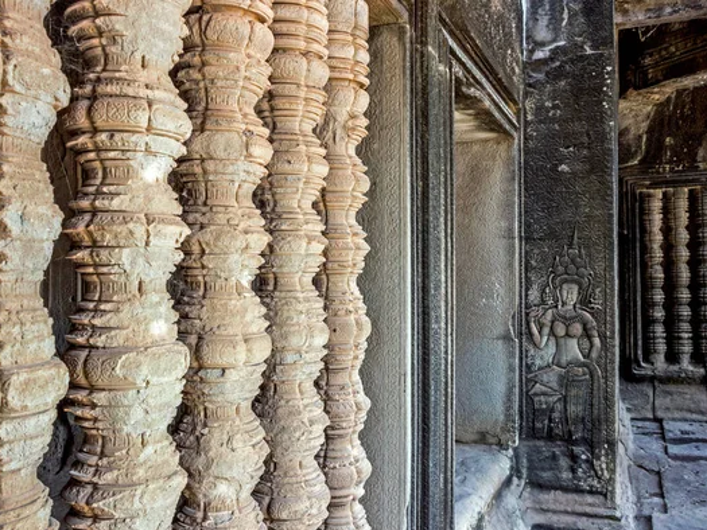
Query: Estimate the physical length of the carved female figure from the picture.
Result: Approximately 0.93 meters.
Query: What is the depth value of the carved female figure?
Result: Approximately 4.68 meters.
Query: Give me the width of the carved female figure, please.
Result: Approximately 0.30 meters.
